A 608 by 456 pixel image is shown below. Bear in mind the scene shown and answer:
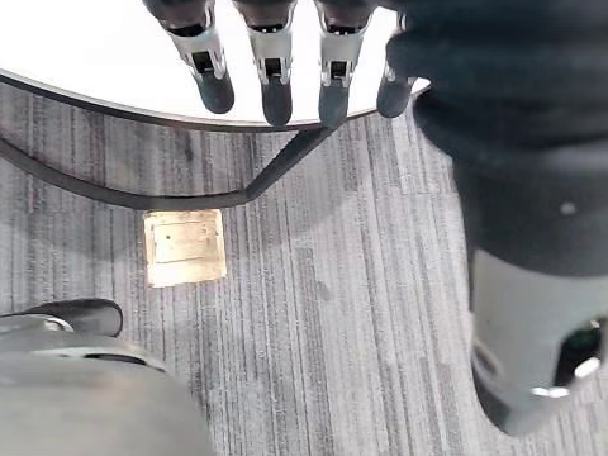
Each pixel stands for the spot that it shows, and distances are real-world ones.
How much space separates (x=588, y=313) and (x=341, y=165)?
664 millimetres

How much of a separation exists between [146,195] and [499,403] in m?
0.600

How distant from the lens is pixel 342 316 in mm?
686

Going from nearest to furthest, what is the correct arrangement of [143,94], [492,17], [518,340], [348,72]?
[492,17]
[518,340]
[348,72]
[143,94]

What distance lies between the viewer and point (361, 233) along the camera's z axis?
71.9 centimetres

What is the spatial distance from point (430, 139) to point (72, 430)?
0.679ft

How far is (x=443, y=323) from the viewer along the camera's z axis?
0.755 metres

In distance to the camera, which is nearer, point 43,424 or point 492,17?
point 492,17

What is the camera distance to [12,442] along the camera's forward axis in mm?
165

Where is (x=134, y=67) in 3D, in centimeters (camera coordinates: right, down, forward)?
(-10.6, -10.1, 24.0)

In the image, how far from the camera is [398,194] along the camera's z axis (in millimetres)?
758

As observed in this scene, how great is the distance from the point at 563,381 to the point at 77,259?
60.2cm

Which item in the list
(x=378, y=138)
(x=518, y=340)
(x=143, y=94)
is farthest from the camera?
(x=378, y=138)

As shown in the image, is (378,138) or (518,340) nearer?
(518,340)

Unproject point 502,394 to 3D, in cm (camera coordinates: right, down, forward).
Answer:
(5.0, 4.2, 9.6)

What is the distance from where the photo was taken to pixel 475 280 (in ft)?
0.265

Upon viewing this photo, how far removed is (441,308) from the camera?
757 millimetres

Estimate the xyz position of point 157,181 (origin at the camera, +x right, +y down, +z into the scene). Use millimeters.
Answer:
(-235, -75, 618)

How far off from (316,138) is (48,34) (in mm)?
257

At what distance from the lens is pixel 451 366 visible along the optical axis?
0.748 meters

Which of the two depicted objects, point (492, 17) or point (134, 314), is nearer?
point (492, 17)

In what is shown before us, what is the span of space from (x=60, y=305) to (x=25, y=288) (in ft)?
0.159

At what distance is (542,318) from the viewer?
0.075 metres
